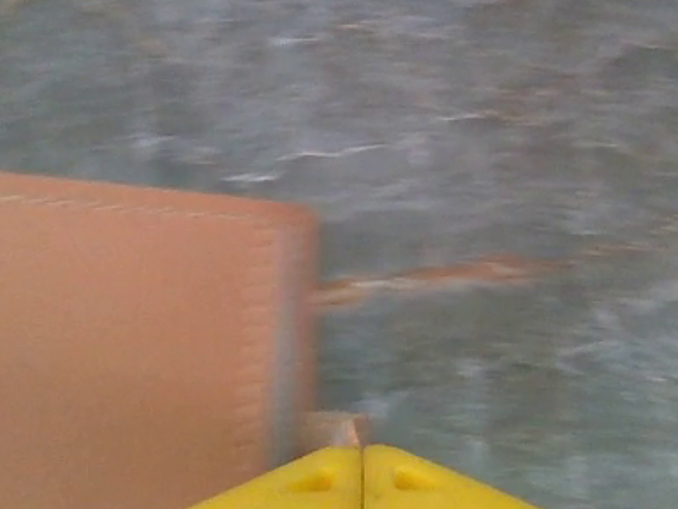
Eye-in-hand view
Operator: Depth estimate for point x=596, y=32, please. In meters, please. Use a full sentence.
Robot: The depth of point x=596, y=32 is 0.14m.
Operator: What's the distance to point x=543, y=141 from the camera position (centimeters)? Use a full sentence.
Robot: Point x=543, y=141 appears at a camera distance of 14cm.
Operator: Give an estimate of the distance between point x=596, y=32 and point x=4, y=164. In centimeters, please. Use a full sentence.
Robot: From point x=596, y=32 to point x=4, y=164 it is 14cm.
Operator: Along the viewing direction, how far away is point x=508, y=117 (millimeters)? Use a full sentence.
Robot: The distance between the lens and point x=508, y=117 is 140mm.
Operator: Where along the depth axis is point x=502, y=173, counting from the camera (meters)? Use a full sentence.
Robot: In camera coordinates, point x=502, y=173 has a depth of 0.14m.
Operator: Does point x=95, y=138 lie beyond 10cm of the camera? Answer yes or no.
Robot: yes
